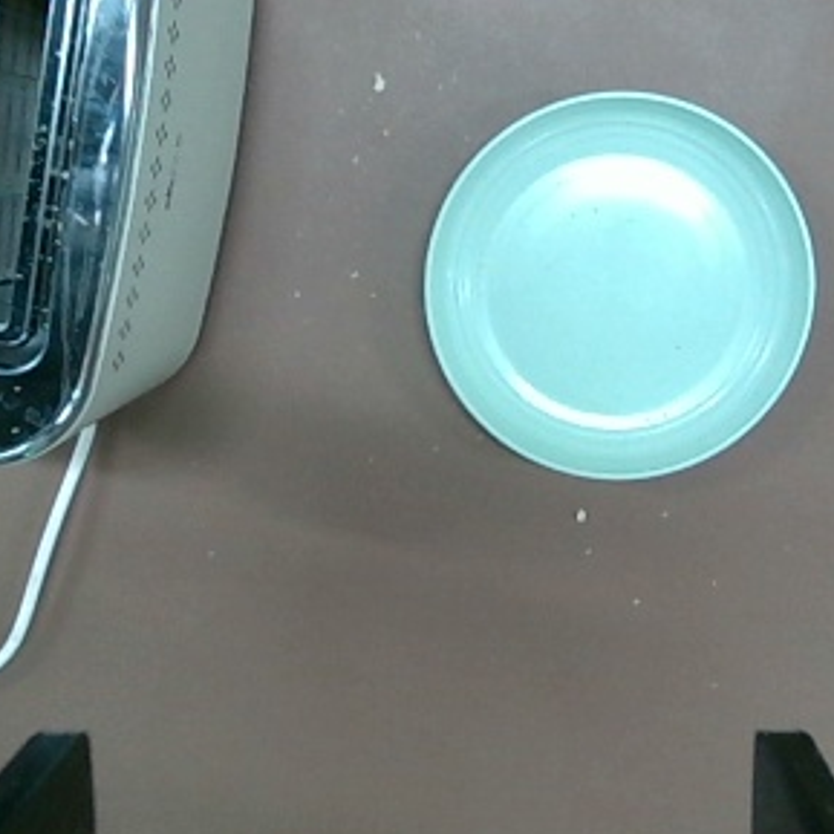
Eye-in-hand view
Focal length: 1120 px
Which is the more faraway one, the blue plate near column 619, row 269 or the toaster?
blue plate

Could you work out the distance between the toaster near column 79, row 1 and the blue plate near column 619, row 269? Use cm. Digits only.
29.6

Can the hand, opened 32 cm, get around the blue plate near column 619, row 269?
Yes

